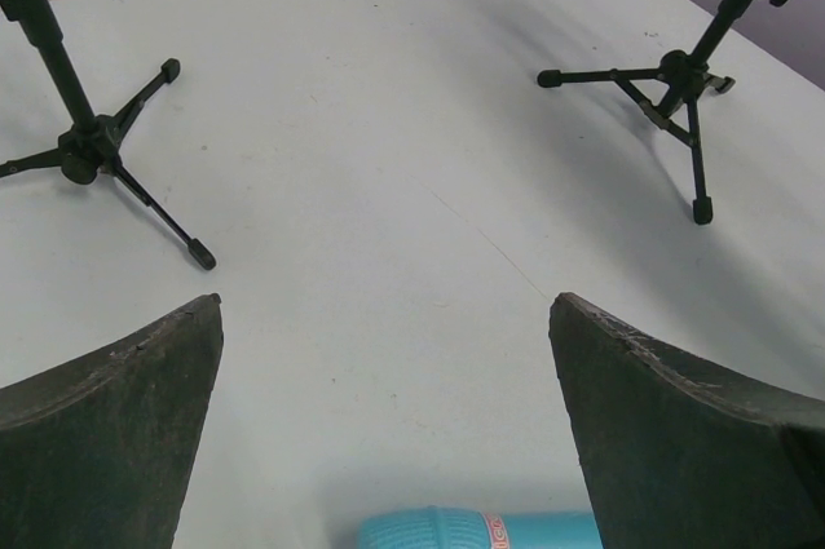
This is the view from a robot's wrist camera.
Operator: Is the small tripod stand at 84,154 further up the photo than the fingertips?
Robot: yes
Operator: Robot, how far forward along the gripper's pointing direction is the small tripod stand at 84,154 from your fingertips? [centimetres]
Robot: approximately 21.0 centimetres
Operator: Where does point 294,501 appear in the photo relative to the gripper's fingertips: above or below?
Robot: below
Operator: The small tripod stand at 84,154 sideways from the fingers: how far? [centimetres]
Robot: 21.0 centimetres to the left
